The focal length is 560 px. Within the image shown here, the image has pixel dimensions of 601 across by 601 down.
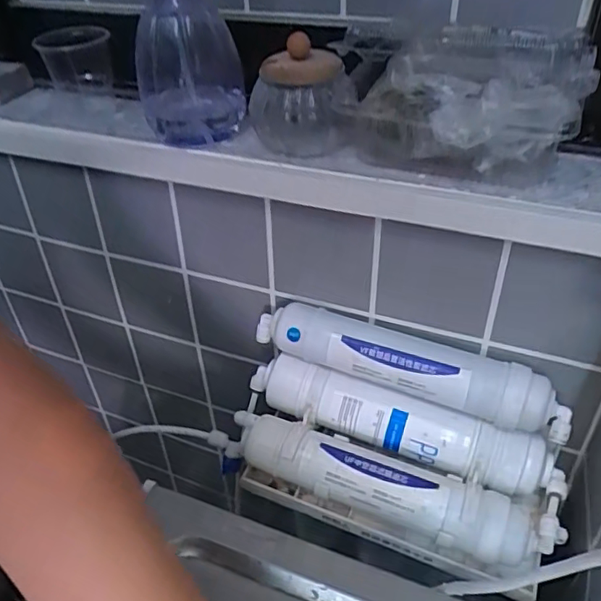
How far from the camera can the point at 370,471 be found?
1.464 ft

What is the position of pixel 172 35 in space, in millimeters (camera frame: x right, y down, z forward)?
(-106, -220, 460)

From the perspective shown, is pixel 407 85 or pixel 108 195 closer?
pixel 407 85

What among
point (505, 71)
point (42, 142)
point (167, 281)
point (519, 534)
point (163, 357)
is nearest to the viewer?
point (505, 71)

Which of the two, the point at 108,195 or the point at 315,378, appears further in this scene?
the point at 108,195

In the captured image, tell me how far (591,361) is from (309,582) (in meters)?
0.275

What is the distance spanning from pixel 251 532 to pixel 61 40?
46.3 centimetres

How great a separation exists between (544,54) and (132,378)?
1.910 feet

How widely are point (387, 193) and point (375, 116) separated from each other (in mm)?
57

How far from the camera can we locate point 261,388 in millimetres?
532

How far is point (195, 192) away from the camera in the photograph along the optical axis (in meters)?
0.527

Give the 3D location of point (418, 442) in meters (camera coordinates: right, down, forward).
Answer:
(0.100, 0.120, 0.469)

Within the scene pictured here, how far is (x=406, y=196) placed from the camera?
0.414m

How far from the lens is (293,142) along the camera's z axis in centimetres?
45.4

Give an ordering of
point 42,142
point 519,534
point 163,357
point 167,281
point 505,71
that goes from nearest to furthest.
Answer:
point 505,71
point 519,534
point 42,142
point 167,281
point 163,357

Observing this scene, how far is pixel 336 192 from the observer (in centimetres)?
42.8

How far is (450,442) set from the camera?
468 mm

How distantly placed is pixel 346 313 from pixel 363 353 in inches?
1.88

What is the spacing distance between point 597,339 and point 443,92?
0.727 feet

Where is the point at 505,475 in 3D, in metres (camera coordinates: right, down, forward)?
(0.166, 0.141, 0.448)

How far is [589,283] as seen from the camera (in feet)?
1.311

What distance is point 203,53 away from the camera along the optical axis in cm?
46.9

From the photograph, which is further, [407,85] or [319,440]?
[319,440]
